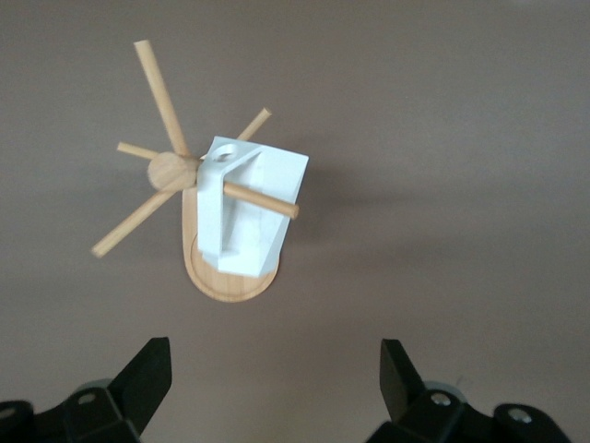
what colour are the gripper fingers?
The gripper fingers are black.

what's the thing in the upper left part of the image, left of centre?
It's a wooden stand with several pegs sticking out and a white bracket-like part hanging on one of them.

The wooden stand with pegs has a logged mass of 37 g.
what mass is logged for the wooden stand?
The wooden stand's logged mass is 37 g.

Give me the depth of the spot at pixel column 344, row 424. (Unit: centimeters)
58.1 centimetres

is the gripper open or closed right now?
The gripper is open, with a wide gap between its two fingers.

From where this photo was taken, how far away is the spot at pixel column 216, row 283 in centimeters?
52.1 centimetres

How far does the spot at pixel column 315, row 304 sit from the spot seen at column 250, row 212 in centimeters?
31.4 centimetres

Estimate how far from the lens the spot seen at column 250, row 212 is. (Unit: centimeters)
26.9 centimetres

